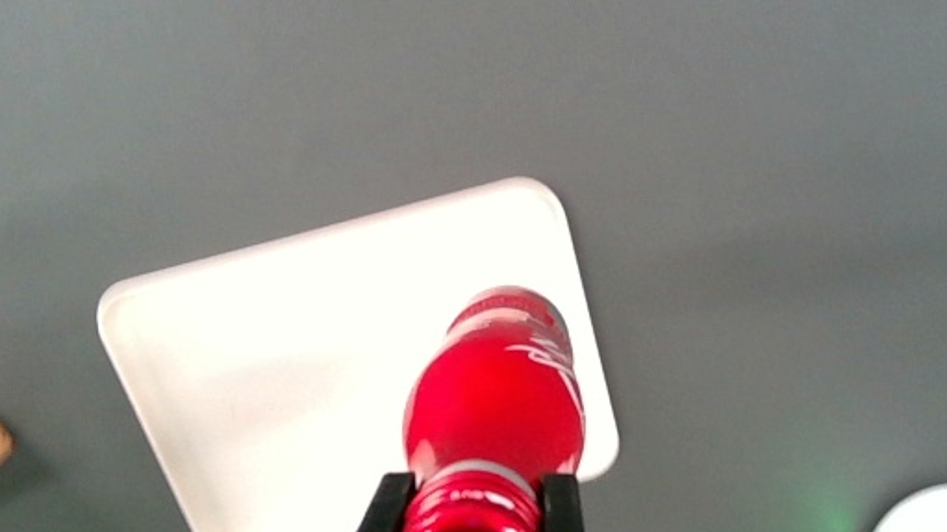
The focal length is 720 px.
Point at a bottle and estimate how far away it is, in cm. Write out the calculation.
Location: (495, 410)
Opposite edges: (409, 463), (566, 472)
Span in pixels = √((566 − 409)² + (472 − 463)²) = 157 px
Real span ≈ 3.6 cm
Distance = focal length × real span ÷ span in pixels = 720 × 3.6 ÷ 157 = 16.5 cm
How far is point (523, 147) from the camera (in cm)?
53.5
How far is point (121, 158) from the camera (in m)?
0.518
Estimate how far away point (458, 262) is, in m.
0.545
